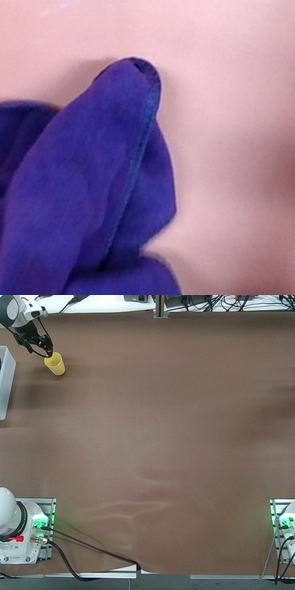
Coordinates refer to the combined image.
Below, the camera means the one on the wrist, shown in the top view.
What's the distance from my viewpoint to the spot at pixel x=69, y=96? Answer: 26.9cm.
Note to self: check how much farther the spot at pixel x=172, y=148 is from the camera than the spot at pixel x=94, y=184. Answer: 4.6cm.
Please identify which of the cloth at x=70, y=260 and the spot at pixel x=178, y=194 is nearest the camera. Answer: The cloth at x=70, y=260.
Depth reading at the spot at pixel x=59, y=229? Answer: 22.7cm.
